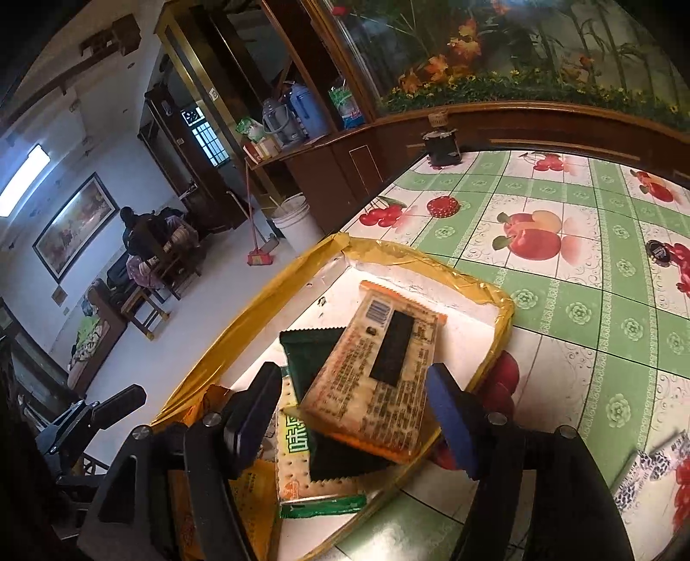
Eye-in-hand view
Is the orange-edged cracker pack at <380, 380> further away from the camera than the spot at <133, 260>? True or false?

False

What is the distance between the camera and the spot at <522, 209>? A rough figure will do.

10 in

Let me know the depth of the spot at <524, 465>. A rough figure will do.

2 in

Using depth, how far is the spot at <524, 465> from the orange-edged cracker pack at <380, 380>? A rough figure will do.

3 in

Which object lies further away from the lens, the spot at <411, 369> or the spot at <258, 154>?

The spot at <258, 154>

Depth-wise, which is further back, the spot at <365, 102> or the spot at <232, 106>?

The spot at <232, 106>

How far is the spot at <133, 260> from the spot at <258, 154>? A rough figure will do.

82 in

